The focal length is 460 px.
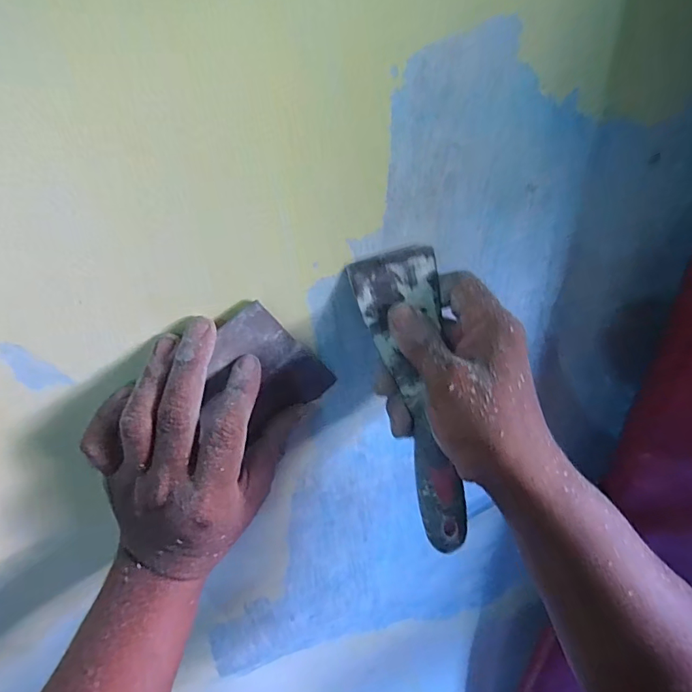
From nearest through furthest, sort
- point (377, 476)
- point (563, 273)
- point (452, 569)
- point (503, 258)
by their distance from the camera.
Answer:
point (503, 258) < point (563, 273) < point (377, 476) < point (452, 569)

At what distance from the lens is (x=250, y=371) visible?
29.6 centimetres

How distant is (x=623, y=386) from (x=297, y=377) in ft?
1.172

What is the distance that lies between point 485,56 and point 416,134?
0.184 feet

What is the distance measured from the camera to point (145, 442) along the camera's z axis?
26.7cm

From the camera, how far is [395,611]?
1.985 ft

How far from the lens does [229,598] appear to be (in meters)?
0.451

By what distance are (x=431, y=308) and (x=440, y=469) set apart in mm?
108

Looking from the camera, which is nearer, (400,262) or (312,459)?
(400,262)

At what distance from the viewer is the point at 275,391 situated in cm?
33.0

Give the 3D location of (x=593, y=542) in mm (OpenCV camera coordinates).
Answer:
(141, 112, 264)

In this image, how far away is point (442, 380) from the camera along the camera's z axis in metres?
0.260

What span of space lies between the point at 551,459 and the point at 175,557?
0.245m

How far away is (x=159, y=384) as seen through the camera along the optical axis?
0.888ft

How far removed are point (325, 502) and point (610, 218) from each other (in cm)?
35.0

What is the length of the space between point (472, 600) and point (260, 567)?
41.5cm

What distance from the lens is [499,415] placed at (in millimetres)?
254

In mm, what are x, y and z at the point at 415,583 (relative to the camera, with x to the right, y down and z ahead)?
(89, 304, 594)

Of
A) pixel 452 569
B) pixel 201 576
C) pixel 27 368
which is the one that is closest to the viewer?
pixel 27 368

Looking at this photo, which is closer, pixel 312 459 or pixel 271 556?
pixel 312 459

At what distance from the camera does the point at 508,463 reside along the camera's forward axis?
0.257 m

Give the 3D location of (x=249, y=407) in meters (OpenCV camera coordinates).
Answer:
(-0.060, 0.038, 0.286)

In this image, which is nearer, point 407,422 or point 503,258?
point 407,422
